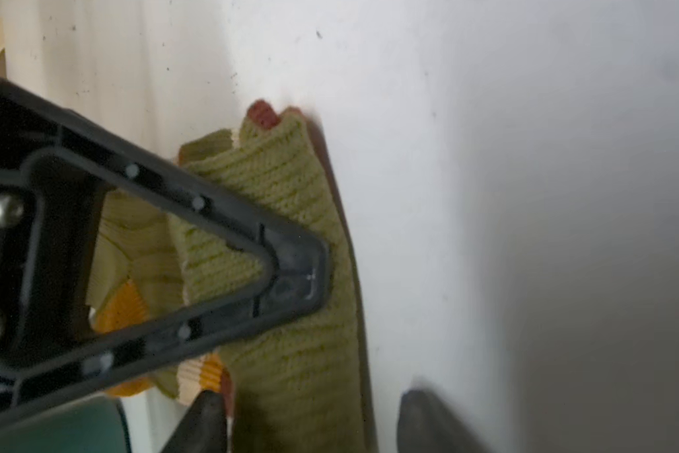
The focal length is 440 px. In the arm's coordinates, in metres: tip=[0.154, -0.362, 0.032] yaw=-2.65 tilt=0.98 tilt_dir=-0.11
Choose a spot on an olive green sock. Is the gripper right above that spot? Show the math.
Olive green sock: at (300, 428)
Going straight down, the gripper lands at: (332, 412)
Error right in the image ≈ -0.005 m
Error up in the image ≈ -0.004 m
Image right, in the arm's axes = (cos(yaw), sin(yaw)) = (cos(-2.65), sin(-2.65)) = (-0.882, -0.472)
Image up, in the arm's axes = (-sin(yaw), cos(yaw)) = (0.472, -0.882)
Move = error right × image right + error up × image up = -0.005 × (-0.882, -0.472) + (-0.004) × (0.472, -0.882) = (0.003, 0.006) m
New position = tip + move = (0.154, -0.362) + (0.003, 0.006) = (0.157, -0.356) m
Distance to move = √(0.003² + 0.006²) = 0.007 m
Lined up (within 0.02 m)? 0.007 < 0.02, so yes
